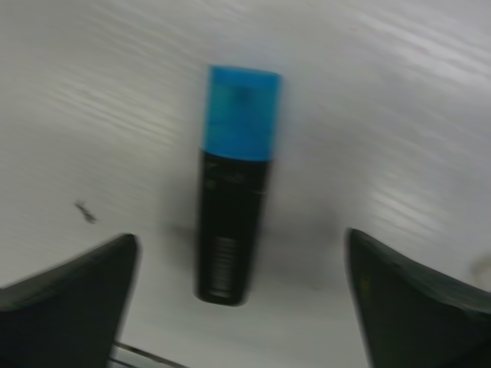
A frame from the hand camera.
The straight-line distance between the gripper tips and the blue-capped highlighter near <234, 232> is 0.007 m.
